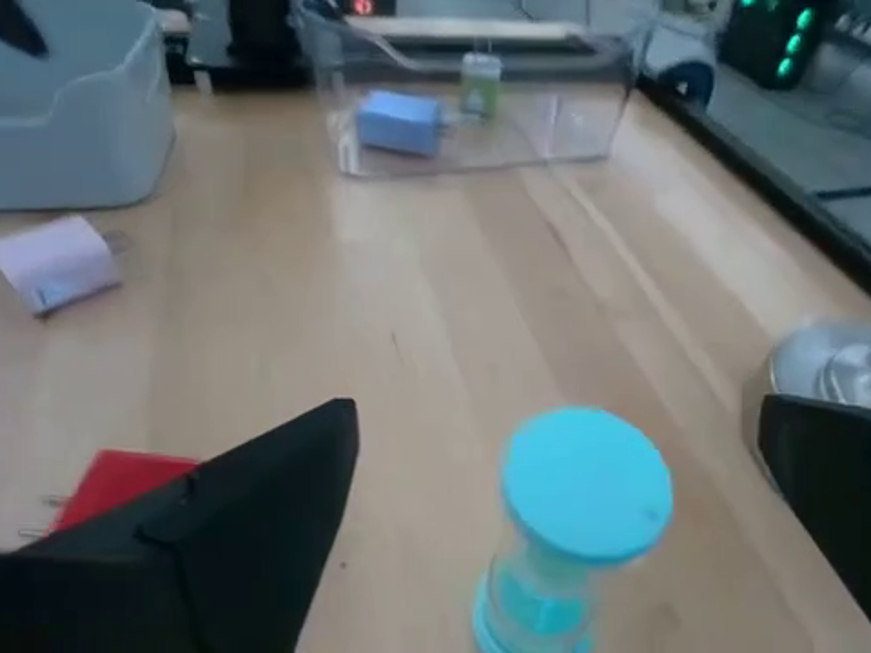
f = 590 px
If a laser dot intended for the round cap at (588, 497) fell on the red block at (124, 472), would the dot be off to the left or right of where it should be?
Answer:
left
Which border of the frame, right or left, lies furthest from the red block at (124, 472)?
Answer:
right
